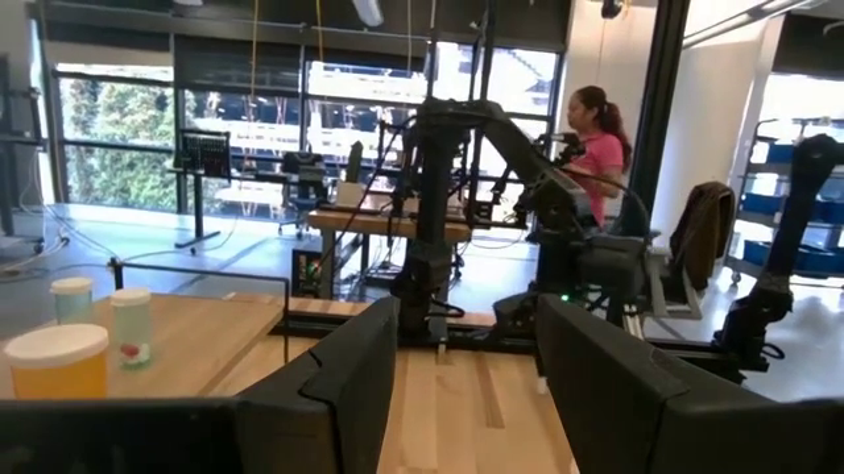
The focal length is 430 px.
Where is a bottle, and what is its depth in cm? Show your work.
Pixel: (129, 300)
Opposite edges: (131, 289), (131, 368)
Apparent size = 368 - 289 = 79 px
Physical size ≈ 6.5 cm
Depth = focal length × physical size / apparent size = 430 × 6.5 / 79 = 35.4 cm
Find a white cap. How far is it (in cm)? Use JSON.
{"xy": [54, 346], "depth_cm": 23.5}
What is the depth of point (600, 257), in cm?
52.9
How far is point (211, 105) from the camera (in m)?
3.911
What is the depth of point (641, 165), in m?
0.696
